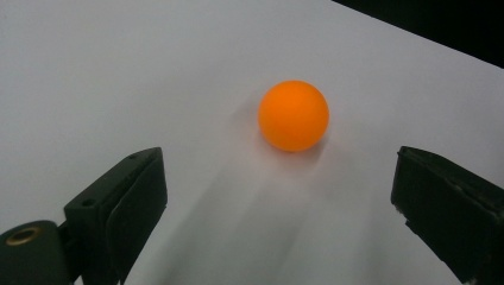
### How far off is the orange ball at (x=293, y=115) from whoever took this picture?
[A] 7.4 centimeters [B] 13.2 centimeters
[B] 13.2 centimeters

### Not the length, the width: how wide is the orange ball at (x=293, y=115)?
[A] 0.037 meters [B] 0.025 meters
[A] 0.037 meters

